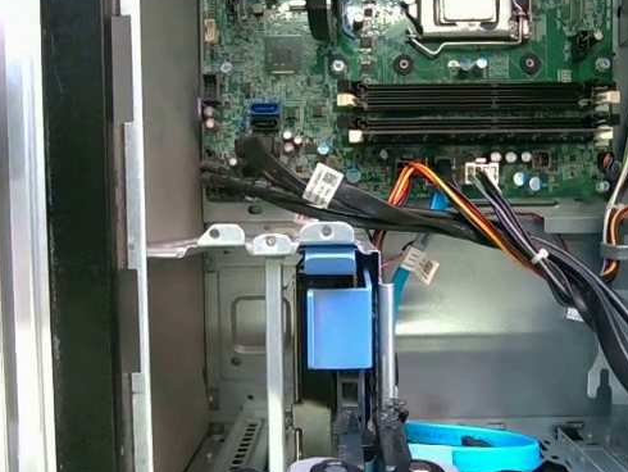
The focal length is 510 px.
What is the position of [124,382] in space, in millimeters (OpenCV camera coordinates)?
(-57, 45, 156)

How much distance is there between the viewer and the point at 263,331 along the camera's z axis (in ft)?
1.062

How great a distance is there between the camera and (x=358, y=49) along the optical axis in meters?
0.299

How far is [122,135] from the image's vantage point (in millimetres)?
155

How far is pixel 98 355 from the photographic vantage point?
0.152 meters

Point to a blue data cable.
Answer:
[478,448]

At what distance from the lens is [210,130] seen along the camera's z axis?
0.993ft

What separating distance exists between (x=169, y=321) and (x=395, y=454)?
15.8 centimetres

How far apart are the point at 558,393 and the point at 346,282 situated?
23.0cm

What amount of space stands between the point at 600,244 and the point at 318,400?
0.225 meters

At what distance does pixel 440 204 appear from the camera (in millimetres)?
263

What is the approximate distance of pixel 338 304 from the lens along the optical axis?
165 mm

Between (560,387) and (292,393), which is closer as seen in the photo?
(292,393)

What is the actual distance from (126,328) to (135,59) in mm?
81

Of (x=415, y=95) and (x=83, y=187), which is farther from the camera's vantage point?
(x=415, y=95)

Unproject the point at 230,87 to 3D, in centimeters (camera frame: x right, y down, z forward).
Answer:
(-5.0, -8.8, 30.3)

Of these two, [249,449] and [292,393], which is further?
[249,449]

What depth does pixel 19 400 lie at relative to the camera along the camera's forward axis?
33.6cm
